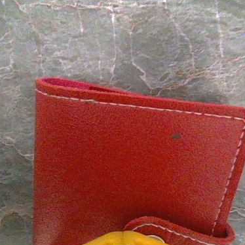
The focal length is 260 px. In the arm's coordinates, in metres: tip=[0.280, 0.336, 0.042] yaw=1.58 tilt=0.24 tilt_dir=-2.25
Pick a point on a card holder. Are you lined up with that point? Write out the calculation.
Card holder: pixel (133, 162)
Spot straight below the gripper: (127, 232)
Offset right in the picture ≈ 0.002 m
Offset up in the picture ≈ 0.029 m
Picture right, in the arm's axes = (cos(yaw), sin(yaw)) = (cos(1.58), sin(1.58)) = (-0.009, 1.000)
Picture up, in the arm's axes = (-sin(yaw), cos(yaw)) = (-1.000, -0.009)
Move = offset right × picture right + offset up × picture up = 0.002 × (-0.009, 1.000) + 0.029 × (-1.000, -0.009) = (-0.029, 0.002) m
Target = tip + move = (0.280, 0.336) + (-0.029, 0.002) = (0.251, 0.338) m
Length of the move = √((-0.029)² + 0.002²) = 0.029 m
Lined up (within 0.02 m)? 0.029 ≥ 0.02, so no
